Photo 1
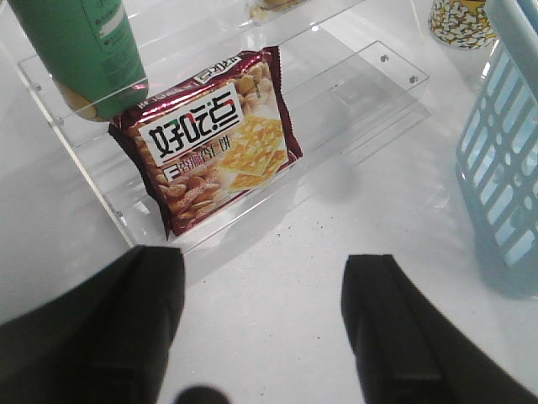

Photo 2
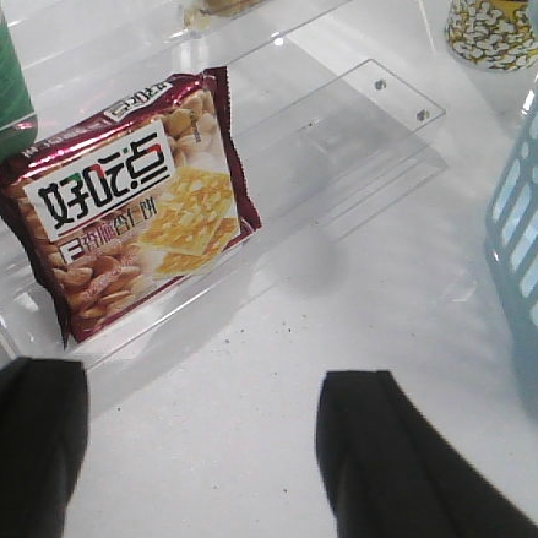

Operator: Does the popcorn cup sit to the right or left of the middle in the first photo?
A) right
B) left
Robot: A) right
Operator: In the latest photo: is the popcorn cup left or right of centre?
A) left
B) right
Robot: B) right
